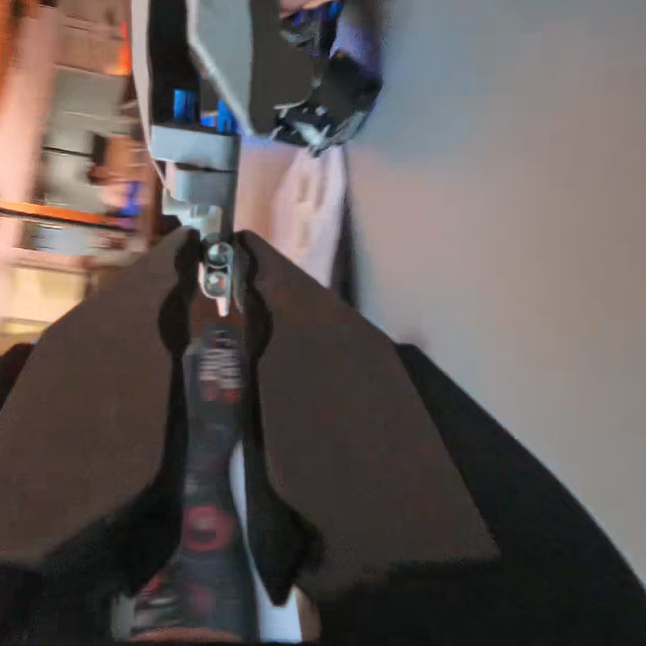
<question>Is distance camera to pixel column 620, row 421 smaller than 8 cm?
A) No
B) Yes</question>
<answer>A</answer>
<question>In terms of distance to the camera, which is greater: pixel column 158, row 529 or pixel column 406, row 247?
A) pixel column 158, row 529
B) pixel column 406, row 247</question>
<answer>B</answer>
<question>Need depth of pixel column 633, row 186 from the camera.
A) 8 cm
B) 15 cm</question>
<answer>B</answer>
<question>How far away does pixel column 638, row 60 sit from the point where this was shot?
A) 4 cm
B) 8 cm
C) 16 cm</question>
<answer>C</answer>
